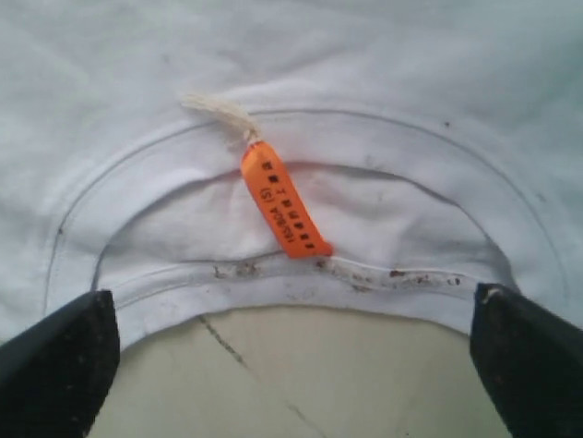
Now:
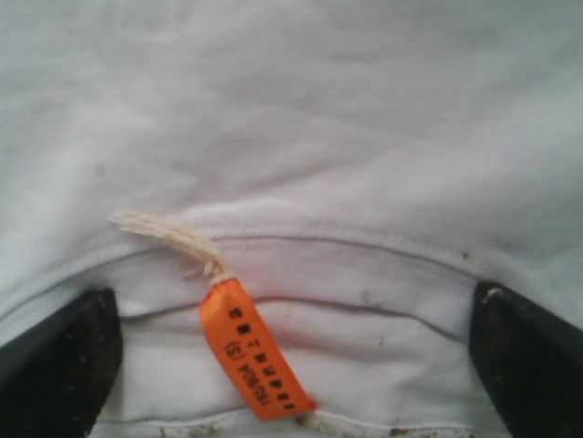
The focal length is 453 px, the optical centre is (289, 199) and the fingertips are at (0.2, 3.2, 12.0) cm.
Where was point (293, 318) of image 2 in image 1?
[313, 179]
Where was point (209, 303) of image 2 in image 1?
[248, 158]
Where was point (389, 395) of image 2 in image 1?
[389, 243]
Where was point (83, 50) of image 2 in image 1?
out of view
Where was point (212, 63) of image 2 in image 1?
out of view
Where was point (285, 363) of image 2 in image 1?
[305, 209]
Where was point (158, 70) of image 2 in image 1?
out of view
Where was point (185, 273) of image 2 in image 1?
[230, 144]
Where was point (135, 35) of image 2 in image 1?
out of view
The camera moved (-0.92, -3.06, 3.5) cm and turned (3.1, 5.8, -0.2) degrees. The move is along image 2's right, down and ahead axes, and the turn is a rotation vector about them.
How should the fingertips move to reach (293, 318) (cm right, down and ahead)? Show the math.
Match in image 1: (313, 179)
Lens distortion: small
Corrected for the turn = (313, 179) rotated by (-3.1, -5.8, 0.2) degrees = (267, 204)
Disparity in y = 204 − 318 = -114 px
Pixels from centre = 204 − 199 = 5 px
Depth = (focal length × move down − pixels from centre × move ahead) / disparity = (453 × (-3.06) − 5 × 3.5) / (-114) = (-1386.18 − 17.5) / (-114) = -1403.68 / (-114) = 12.3 cm
Right of the camera = (x − centre x) × depth / focal length = (293 − 289) × 12.3 / 453 = 0.1 cm
Down from the camera = (y − centre y) × depth / focal length = (318 − 199) × 12.3 / 453 = 3.2 cm
From the fingertips = (right, down, depth) − fingertips = (0.1, 3.2, 12.3) − (0.2, 3.2, 12.0) = (-0.1, 0.0, 0.3) cm
Between the fingers? yes
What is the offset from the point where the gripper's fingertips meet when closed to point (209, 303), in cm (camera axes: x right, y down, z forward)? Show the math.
Match in image 1: (248, 158)
Lens distortion: small
Corrected for the turn = (248, 158) rotated by (-3.1, -5.8, 0.2) degrees = (201, 182)
Disparity in y = 182 − 303 = -121 px
Pixels from centre = 182 − 199 = -17 px
Depth = (focal length × move down − pixels from centre × move ahead) / disparity = (453 × (-3.06) − (-17) × 3.5) / (-121) = (-1386.18 − (-59.5)) / (-121) = -1326.68 / (-121) = 11.0 cm
Right of the camera = (x − centre x) × depth / focal length = (209 − 289) × 11.0 / 453 = -1.9 cm
Down from the camera = (y − centre y) × depth / focal length = (303 − 199) × 11.0 / 453 = 2.5 cm
From the fingertips = (right, down, depth) − fingertips = (-1.9, 2.5, 11.0) − (0.2, 3.2, 12.0) = (-2.1, -0.7, -1.0) cm
Between the fingers? maybe
